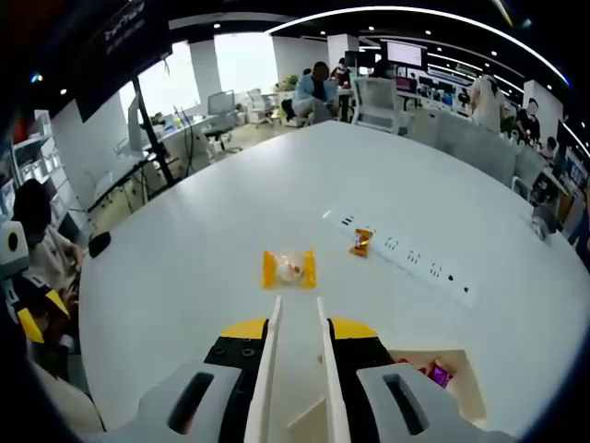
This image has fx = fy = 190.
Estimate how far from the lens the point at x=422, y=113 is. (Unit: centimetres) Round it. 153 centimetres.
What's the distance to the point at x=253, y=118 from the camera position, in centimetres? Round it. 387 centimetres.
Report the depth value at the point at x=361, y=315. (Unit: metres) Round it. 0.21 metres.
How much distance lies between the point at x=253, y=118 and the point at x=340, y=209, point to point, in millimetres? 4448 millimetres.
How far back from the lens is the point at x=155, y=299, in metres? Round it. 0.24 metres.
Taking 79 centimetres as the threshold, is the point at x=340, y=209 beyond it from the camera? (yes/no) No.
